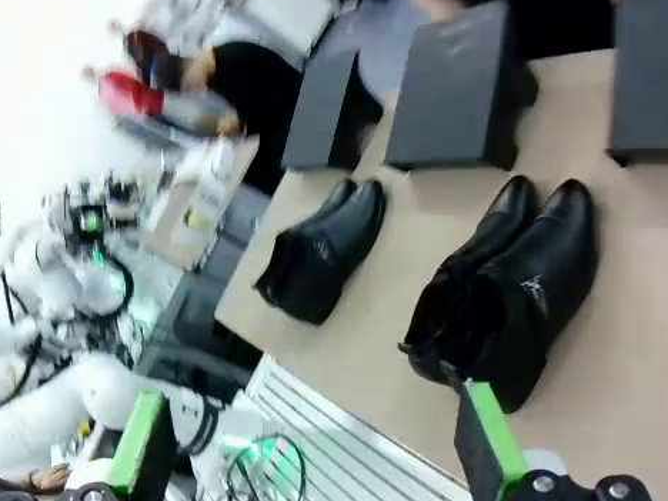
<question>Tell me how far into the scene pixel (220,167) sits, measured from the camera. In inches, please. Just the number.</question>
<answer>85.2</answer>
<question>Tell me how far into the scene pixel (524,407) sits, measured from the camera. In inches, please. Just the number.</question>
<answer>19.7</answer>
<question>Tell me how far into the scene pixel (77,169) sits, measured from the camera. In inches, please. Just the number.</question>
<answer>183.4</answer>
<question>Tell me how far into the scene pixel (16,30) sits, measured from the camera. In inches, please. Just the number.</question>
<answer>161.1</answer>
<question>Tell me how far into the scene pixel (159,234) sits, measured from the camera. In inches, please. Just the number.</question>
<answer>93.9</answer>
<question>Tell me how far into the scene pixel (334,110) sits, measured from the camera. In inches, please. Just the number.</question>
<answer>39.4</answer>
